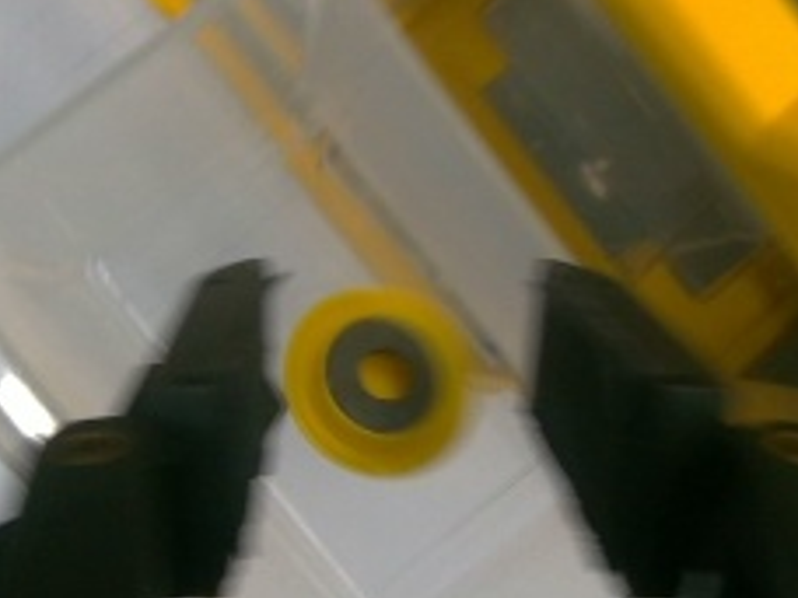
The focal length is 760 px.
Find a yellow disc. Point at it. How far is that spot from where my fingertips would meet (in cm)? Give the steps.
Where the fingertips would meet: pixel (402, 348), depth ≈ 11.2 cm
Yellow disc: pixel (383, 351), depth ≈ 8.8 cm
Forward = object depth - fingertip depth = 8.8 - 11.2 = -2.4 cm
Right of the fingertips ≈ -0.4 cm
Down from the fingertips ≈ -0.1 cm
Straight-line distance = √(forward² + right² + down²) = √((-2.4)² + (-0.4)² + (-0.1)²) = 2.4 cm
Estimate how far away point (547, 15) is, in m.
0.190
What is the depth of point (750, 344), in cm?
19.1
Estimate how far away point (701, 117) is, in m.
0.105
